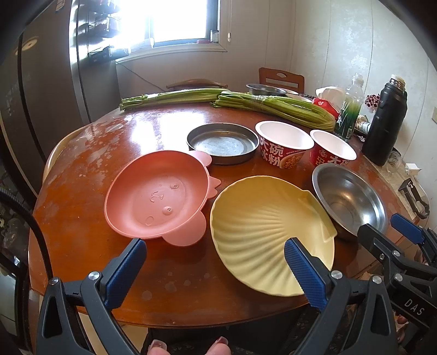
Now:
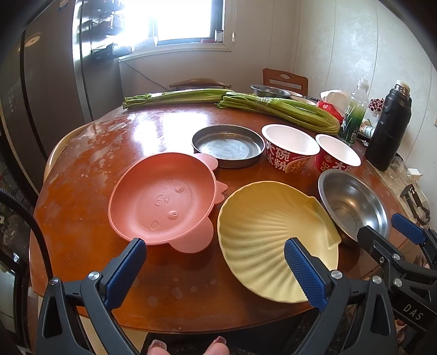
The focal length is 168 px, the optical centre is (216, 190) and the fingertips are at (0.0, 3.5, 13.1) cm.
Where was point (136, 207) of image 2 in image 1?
[132, 204]
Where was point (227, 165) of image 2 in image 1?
[222, 162]
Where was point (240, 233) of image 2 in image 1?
[233, 226]
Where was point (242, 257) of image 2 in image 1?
[235, 251]
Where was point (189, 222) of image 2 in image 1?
[182, 217]
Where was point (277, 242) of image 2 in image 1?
[272, 235]
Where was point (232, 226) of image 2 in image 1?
[225, 220]
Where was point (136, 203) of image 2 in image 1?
[132, 200]
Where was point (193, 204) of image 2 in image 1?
[187, 199]
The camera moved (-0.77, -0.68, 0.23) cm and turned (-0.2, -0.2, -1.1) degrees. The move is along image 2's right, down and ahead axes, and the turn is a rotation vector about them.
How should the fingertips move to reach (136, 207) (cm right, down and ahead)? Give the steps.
Same point in image 1: (132, 204)
Lens distortion: small
Corrected for the turn = (132, 204) rotated by (0.2, 0.2, 1.1) degrees = (133, 202)
Disparity in y = 202 − 207 = -5 px, too small to triangulate
Depth by eye ≈ 20.3 cm
Right of the camera ≈ -10.6 cm
Down from the camera ≈ 2.1 cm
From the fingertips = (right, down, depth) − fingertips = (-10.6, 2.1, 20.3) − (0.0, 3.5, 13.1) = (-10.6, -1.4, 7.2) cm
Between the fingers? no
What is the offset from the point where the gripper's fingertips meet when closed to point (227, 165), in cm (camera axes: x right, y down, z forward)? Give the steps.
Same point in image 1: (222, 162)
Lens distortion: small
Corrected for the turn = (222, 162) rotated by (0.2, 0.2, 1.1) degrees = (223, 162)
Disparity in x = 223 − 227 = -4 px, too small to triangulate
Depth by eye ≈ 26.5 cm
Right of the camera = (x − centre x) × depth / focal length = (227 − 216) × 26.5 / 168 = 1.7 cm
Down from the camera = (y − centre y) × depth / focal length = (165 − 190) × 26.5 / 168 = -3.9 cm
From the fingertips = (right, down, depth) − fingertips = (1.7, -3.9, 26.5) − (0.0, 3.5, 13.1) = (1.7, -7.4, 13.4) cm
Between the fingers? no
